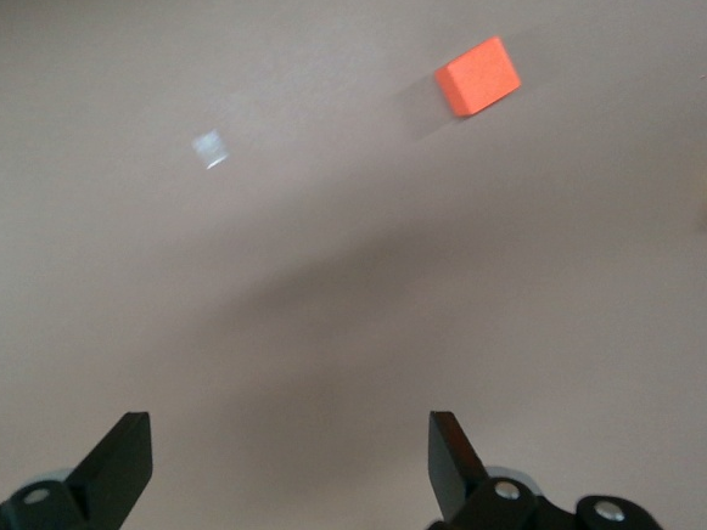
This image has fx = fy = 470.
Is the separation between the orange block and the tool tip below 20cm? Return a boolean.
Answer: false
